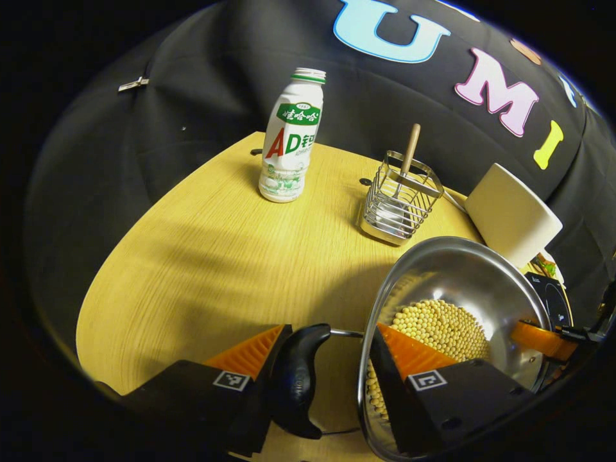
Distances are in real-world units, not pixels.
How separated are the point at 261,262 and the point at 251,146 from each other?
315mm

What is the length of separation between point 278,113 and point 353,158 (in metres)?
0.315

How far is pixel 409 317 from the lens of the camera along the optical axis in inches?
6.54

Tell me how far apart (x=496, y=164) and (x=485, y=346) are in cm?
44.0

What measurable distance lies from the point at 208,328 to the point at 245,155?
0.333 metres

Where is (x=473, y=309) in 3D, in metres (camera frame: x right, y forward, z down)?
(0.199, 0.175, 0.110)

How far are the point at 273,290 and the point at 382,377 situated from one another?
124mm

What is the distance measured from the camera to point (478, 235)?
0.352 m

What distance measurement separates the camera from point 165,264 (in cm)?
16.5

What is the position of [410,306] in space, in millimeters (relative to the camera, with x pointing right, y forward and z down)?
(100, 176, 86)

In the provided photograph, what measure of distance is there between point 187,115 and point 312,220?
550 mm

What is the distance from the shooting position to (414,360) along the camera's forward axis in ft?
0.249

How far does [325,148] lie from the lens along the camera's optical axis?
1.551ft

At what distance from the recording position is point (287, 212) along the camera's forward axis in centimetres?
26.2

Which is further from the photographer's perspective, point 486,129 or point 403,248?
point 486,129

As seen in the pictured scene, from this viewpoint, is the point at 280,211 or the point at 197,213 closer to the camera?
the point at 197,213

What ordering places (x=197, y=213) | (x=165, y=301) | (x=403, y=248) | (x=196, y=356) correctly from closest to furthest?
(x=196, y=356)
(x=165, y=301)
(x=197, y=213)
(x=403, y=248)

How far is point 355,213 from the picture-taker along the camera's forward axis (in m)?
0.292

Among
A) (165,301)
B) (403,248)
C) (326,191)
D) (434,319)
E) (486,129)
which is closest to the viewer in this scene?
(165,301)

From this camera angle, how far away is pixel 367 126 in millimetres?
508

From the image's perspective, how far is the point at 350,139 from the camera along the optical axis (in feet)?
1.800

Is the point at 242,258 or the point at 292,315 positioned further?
the point at 242,258

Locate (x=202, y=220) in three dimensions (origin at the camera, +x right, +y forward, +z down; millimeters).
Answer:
(-123, 219, -14)
